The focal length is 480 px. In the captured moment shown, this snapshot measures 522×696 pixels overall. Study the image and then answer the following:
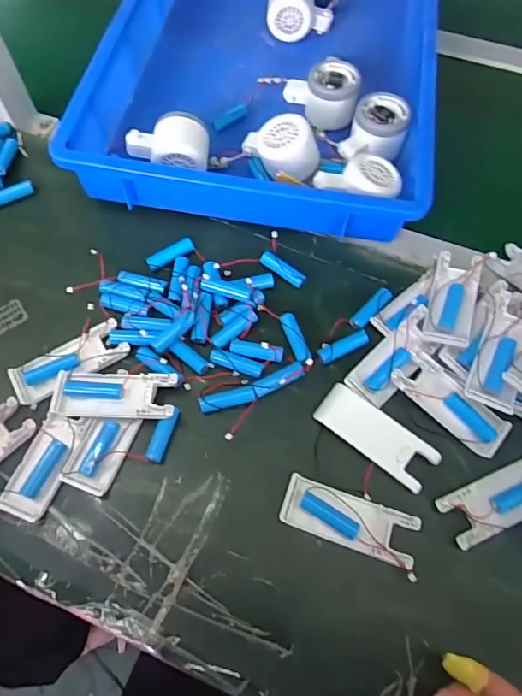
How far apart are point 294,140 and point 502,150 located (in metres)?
0.539

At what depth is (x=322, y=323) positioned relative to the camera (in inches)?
18.48

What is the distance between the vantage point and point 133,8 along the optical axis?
550 mm

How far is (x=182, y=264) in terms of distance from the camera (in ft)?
1.595

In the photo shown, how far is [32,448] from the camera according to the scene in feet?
1.364

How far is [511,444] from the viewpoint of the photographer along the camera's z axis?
1.367 feet

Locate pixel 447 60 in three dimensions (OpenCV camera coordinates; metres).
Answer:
(0.360, -0.555, 0.918)

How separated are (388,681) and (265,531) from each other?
0.133 metres

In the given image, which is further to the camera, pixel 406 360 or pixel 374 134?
pixel 374 134

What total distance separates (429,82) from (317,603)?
0.510 metres

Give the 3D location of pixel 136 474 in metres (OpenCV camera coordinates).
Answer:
(-0.107, 0.108, 0.411)

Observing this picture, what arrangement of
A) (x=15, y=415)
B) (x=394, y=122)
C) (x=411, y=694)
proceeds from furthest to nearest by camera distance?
(x=394, y=122) → (x=15, y=415) → (x=411, y=694)

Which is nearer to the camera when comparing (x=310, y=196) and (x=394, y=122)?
(x=310, y=196)

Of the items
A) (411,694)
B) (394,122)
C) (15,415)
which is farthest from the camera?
(394,122)

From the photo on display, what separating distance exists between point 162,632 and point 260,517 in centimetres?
10.9

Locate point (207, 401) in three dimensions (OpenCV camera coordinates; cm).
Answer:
(-4.8, 4.7, 42.7)

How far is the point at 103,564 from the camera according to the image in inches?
15.12

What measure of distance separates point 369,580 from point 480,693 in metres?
0.094

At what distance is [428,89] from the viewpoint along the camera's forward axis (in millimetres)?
500

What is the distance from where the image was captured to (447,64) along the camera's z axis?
0.922 m

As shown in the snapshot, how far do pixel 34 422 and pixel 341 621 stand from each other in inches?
11.73

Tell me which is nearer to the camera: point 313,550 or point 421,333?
point 313,550

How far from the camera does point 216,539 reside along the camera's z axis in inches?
15.43
